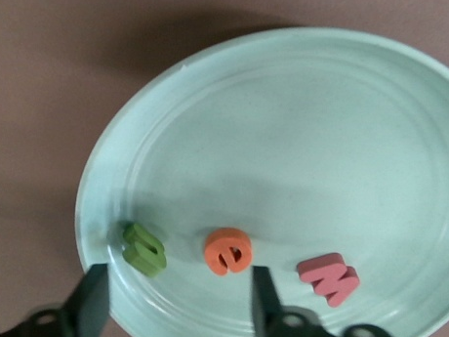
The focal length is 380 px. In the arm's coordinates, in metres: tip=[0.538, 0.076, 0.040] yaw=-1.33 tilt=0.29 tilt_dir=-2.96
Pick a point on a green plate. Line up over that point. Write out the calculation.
Green plate: at (332, 135)
Going straight down, the gripper lands at: (187, 230)
Gap right in the image ≈ 0.071 m
Gap up in the image ≈ 0.053 m
Image right, in the arm's axes = (cos(yaw), sin(yaw)) = (cos(-1.33), sin(-1.33)) = (0.238, -0.971)
Image up, in the arm's axes = (-sin(yaw), cos(yaw)) = (0.971, 0.238)
Move = gap right × image right + gap up × image up = 0.071 × (0.238, -0.971) + 0.053 × (0.971, 0.238) = (0.068, -0.056) m
Goal = tip + move = (0.538, 0.076) + (0.068, -0.056) = (0.606, 0.020) m
Distance to move = √(0.068² + (-0.056)²) = 0.088 m
Lined up before moving (within 0.02 m)? 0.088 ≥ 0.02, so no
